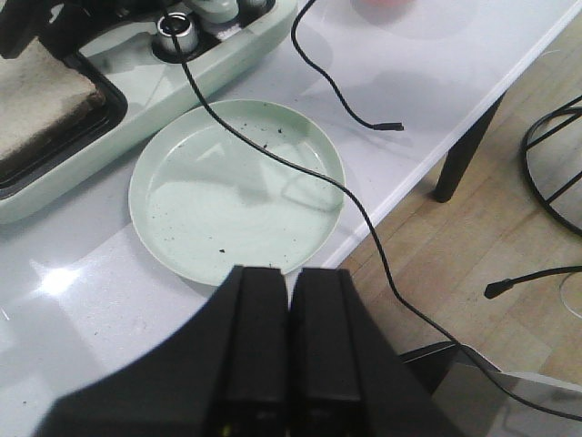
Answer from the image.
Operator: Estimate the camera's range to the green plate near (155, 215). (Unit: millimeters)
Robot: ~388 millimeters
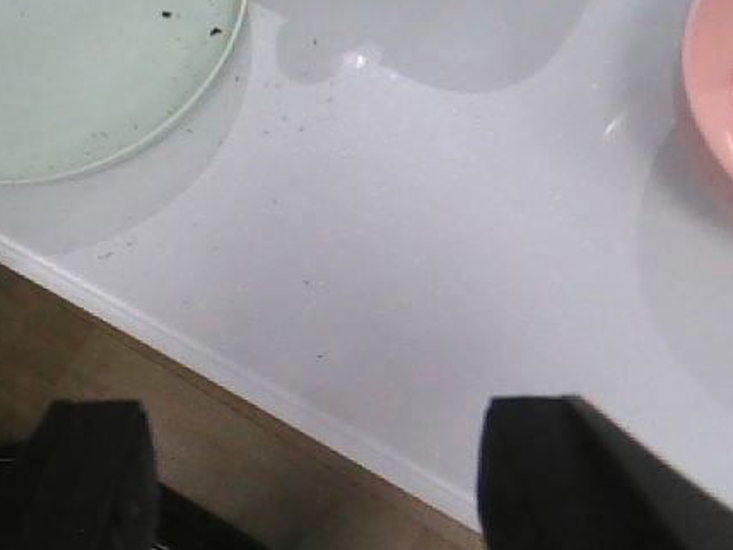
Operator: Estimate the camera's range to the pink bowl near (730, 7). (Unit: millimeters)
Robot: ~323 millimeters
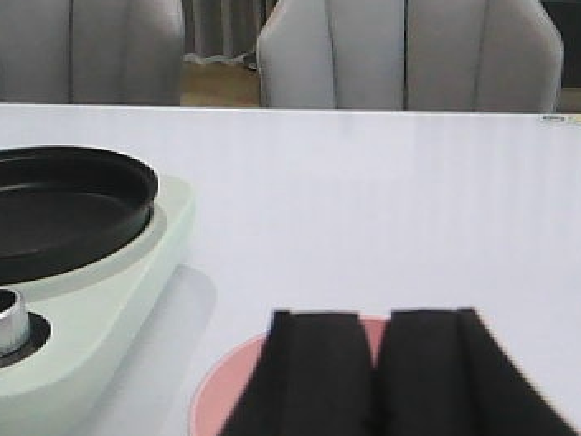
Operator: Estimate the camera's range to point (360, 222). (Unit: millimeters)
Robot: ~651 millimeters
